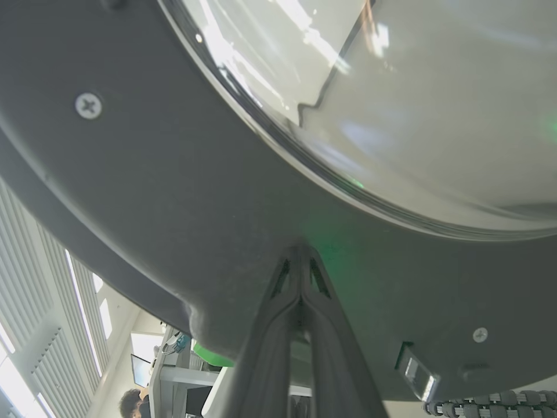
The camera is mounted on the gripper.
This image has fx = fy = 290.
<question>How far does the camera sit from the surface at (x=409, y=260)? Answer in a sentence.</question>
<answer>The surface at (x=409, y=260) sits about 0.125 m away.</answer>
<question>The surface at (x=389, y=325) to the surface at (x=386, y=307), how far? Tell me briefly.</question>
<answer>Approximately 0.008 m.</answer>
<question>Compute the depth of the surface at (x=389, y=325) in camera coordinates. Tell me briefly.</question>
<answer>Depth: 0.125 m.</answer>
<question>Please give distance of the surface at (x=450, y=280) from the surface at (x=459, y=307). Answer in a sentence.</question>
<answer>I get 0.014 m.</answer>
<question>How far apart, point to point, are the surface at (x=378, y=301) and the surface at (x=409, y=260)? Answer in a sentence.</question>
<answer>That's roughly 0.023 m.</answer>
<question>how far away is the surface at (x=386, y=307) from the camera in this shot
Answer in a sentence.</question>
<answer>That's 0.124 m.</answer>
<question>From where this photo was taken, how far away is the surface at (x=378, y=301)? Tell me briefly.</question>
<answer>Roughly 0.125 m.</answer>
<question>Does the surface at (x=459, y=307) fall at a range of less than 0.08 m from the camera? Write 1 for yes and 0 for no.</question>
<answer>0</answer>
